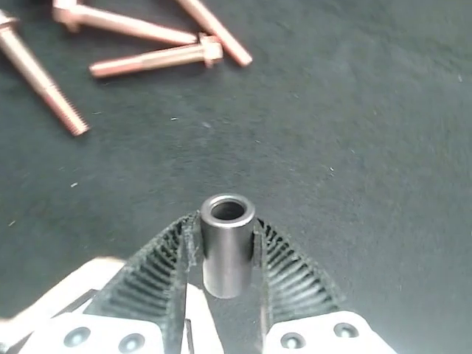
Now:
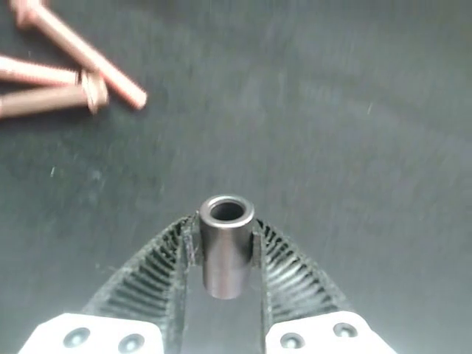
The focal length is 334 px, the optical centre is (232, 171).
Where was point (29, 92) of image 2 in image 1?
[160, 50]
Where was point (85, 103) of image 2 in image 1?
[202, 61]
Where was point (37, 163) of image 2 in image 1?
[163, 110]
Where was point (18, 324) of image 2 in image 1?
[144, 236]
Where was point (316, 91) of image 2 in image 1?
[407, 57]
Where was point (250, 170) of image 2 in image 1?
[335, 130]
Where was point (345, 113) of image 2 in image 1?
[433, 81]
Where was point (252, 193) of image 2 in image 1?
[335, 151]
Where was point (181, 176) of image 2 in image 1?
[274, 131]
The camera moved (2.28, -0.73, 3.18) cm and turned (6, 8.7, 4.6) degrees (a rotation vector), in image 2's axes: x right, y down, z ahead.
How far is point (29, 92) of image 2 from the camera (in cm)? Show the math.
Match in image 1: (160, 50)
Lens distortion: small
Corrected for the turn = (160, 50) rotated by (-6, -8.7, -4.6) degrees = (100, 92)
Disparity in x = 100 - 29 = 71 px
Pixels from centre = 100 - 232 = -132 px
Depth = (focal length * move right - pixels from centre * move ahead) / disparity = (334 * 2.28 - (-132) * 3.18) / 71 = (761.52 - (-419.76)) / 71 = 1181.28 / 71 = 16.6 cm
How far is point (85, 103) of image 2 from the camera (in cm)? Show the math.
Match in image 1: (202, 61)
Lens distortion: small
Corrected for the turn = (202, 61) rotated by (-6, -8.7, -4.6) degrees = (144, 101)
Disparity in x = 144 - 85 = 59 px
Pixels from centre = 144 - 232 = -88 px
Depth = (focal length * move right - pixels from centre * move ahead) / disparity = (334 * 2.28 - (-88) * 3.18) / 59 = (761.52 - (-279.84)) / 59 = 1041.36 / 59 = 17.7 cm
